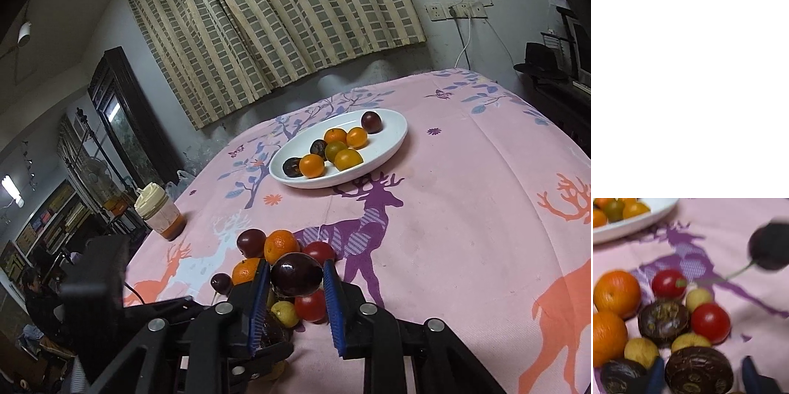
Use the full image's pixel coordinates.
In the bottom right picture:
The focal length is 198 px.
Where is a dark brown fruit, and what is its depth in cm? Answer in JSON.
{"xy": [699, 376], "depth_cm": 10.5}
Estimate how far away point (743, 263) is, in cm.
22.1
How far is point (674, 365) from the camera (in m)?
0.11
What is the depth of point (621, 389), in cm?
10.8
